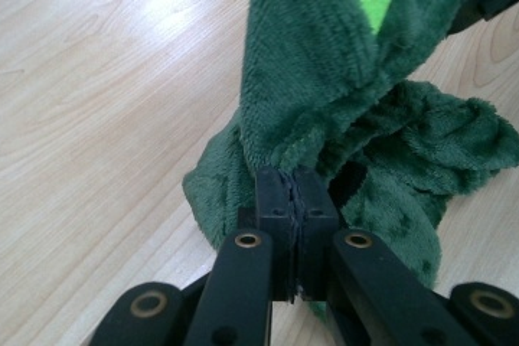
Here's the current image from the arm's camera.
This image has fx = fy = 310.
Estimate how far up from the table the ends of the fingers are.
71 millimeters.

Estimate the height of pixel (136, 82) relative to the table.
0 millimeters.

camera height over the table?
178 millimeters.

